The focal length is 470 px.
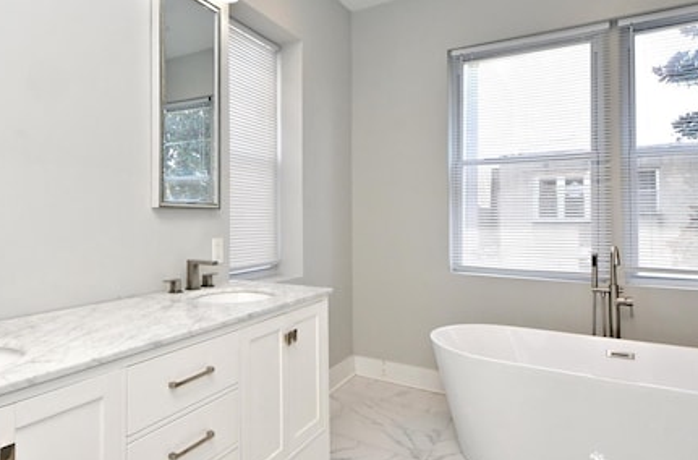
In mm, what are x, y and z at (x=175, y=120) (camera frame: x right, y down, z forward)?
(-726, -456, 1856)

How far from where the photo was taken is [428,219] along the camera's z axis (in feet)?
11.0

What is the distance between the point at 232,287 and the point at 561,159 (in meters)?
2.16

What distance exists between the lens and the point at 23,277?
130 centimetres

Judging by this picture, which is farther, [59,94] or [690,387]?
[690,387]

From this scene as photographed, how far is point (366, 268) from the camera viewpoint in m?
3.57

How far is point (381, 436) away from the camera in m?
2.66

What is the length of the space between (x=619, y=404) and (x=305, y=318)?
1.29 m

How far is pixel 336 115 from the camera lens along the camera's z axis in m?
3.36

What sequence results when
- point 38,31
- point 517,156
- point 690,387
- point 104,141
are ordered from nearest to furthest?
point 38,31
point 104,141
point 690,387
point 517,156

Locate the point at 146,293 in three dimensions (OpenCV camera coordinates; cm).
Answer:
(-79, 25, 174)

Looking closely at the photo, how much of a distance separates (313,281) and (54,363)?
7.33ft

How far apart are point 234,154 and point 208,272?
0.87 meters

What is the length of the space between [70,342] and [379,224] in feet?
8.61

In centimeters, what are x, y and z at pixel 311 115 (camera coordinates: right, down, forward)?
(-26, -76, 307)

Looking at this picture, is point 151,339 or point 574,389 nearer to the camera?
point 151,339

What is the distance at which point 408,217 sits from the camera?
341 centimetres

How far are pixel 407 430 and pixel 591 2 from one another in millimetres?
2717

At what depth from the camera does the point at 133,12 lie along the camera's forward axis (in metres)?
1.67

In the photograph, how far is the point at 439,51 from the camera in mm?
3290

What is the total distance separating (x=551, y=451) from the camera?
216 cm

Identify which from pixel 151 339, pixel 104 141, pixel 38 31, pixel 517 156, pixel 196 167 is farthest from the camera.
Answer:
pixel 517 156

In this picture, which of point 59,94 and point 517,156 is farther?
point 517,156
